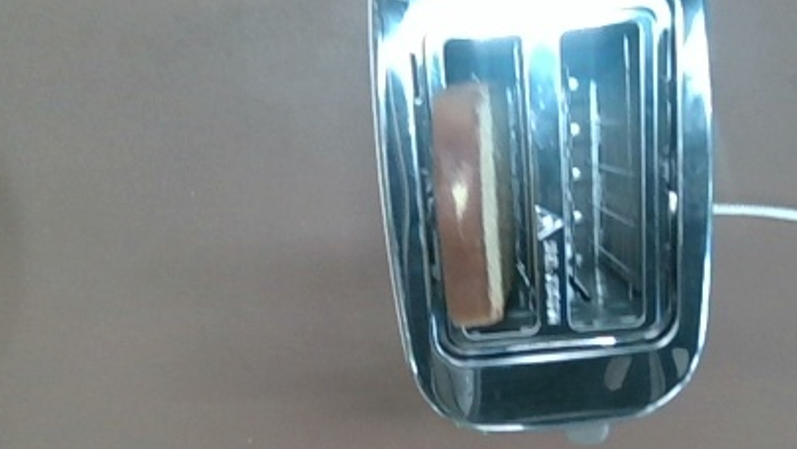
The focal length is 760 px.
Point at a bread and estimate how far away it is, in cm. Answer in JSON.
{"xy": [471, 113], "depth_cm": 31.0}
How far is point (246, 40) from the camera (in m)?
0.510
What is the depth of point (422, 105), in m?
0.347
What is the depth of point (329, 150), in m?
0.529
